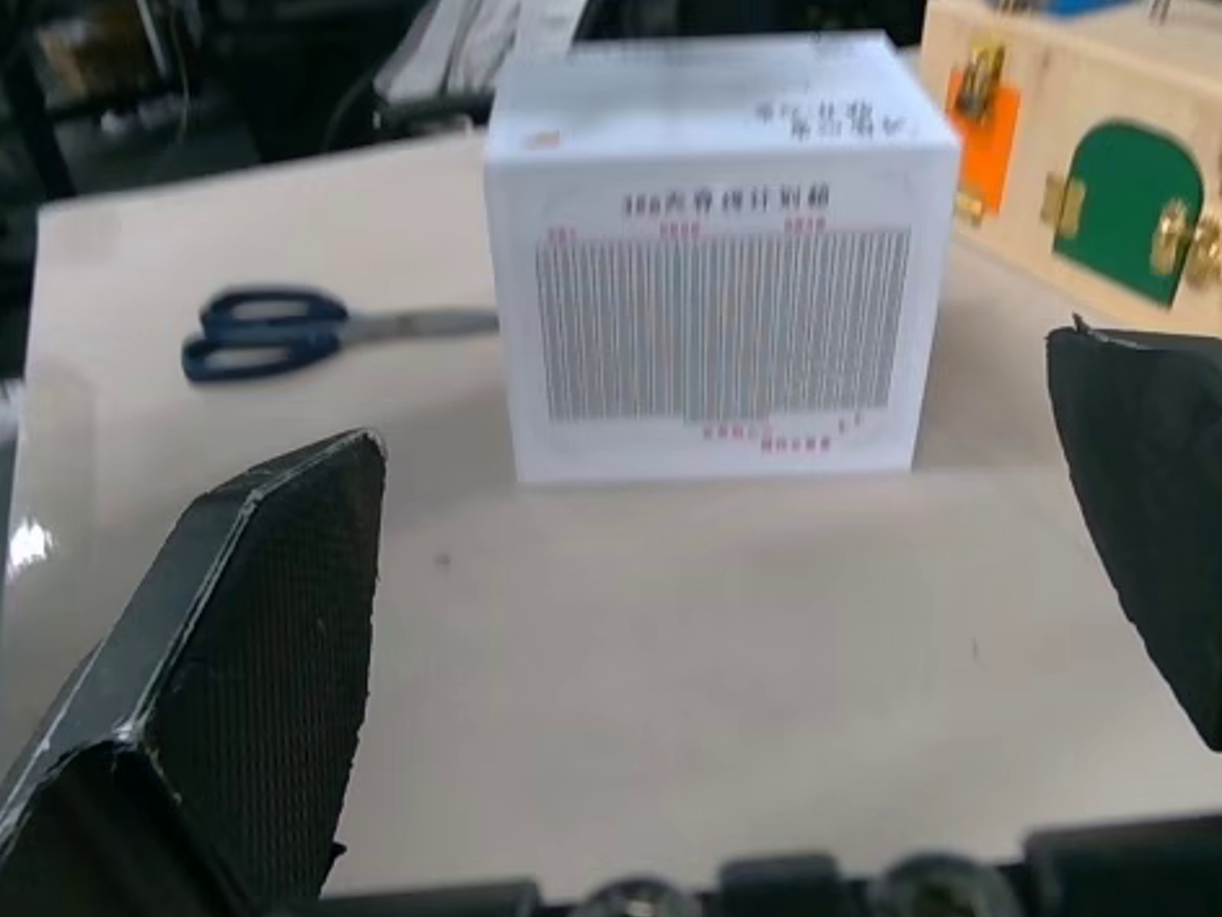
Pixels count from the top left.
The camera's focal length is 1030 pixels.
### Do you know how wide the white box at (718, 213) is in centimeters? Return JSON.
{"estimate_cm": 16.1}

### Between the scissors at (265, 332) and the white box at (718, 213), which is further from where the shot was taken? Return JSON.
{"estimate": "scissors"}

